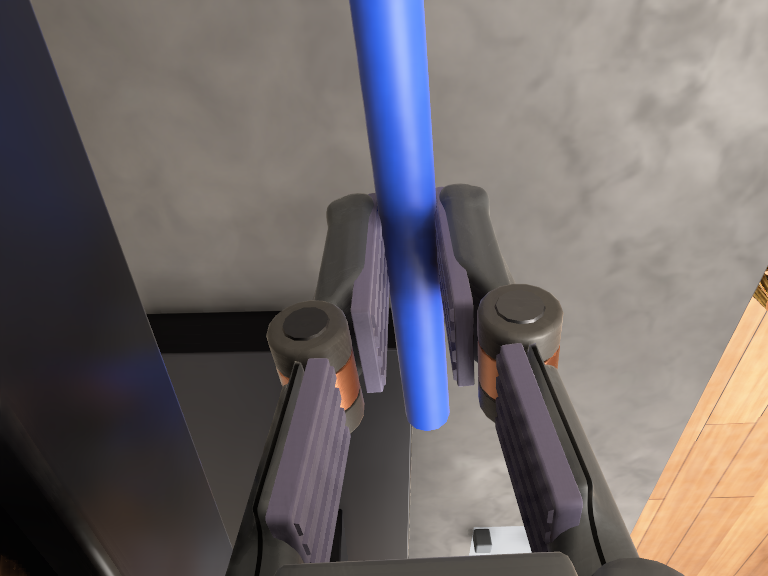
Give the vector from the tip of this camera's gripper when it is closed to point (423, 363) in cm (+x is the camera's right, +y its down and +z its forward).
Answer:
(0.4, 2.7, 2.3)

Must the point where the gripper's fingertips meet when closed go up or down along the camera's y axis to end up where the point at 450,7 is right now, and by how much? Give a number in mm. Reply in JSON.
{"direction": "up", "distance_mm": 125}

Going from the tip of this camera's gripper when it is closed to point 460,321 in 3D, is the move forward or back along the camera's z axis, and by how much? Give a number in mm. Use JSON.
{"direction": "back", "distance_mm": 28}

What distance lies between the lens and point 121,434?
0.08m

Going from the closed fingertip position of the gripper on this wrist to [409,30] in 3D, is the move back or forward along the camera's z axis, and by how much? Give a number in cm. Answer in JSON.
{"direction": "back", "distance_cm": 3.1}

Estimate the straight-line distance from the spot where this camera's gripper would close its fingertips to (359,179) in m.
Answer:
0.20

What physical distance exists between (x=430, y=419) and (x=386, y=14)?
11.6cm

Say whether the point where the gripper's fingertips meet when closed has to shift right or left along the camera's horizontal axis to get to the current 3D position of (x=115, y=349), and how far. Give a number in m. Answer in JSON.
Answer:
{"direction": "left", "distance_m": 0.044}

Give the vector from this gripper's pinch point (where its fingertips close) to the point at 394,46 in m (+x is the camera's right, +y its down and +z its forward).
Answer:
(-0.005, -0.039, -0.030)

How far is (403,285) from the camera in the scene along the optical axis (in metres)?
0.14

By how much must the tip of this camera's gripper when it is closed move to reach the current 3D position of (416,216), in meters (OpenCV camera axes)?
(0.001, -0.011, -0.007)

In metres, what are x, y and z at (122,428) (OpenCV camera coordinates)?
(-0.037, 0.020, 0.082)

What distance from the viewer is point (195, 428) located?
1.297 feet

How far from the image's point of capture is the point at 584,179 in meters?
0.32

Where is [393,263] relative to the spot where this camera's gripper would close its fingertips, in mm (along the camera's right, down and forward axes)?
(-4, 0, 3)

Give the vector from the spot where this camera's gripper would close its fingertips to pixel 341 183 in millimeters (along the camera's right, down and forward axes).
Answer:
(-31, -53, 187)

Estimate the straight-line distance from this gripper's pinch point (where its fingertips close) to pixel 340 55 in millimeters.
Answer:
181

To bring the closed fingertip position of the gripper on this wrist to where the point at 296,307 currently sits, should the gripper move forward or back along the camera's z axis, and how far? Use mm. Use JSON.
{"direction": "back", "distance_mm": 28}
